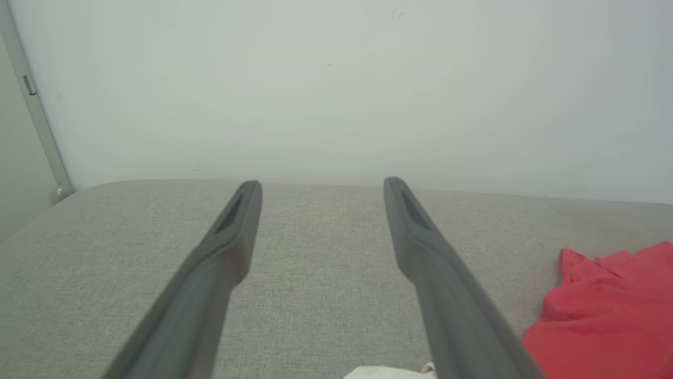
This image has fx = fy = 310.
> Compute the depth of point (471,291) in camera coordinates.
roughly 6.7 cm
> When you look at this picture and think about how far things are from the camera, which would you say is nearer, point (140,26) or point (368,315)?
point (368,315)
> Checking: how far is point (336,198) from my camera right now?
roughly 44.3 cm
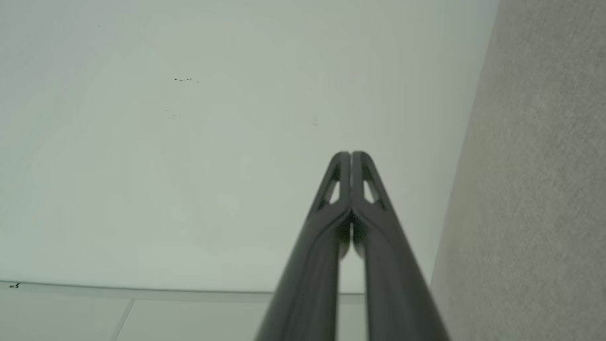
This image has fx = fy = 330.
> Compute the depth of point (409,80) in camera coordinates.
roughly 56.7 cm
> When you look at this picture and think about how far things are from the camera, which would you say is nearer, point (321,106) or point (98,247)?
point (321,106)
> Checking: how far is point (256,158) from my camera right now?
roughly 75.6 cm
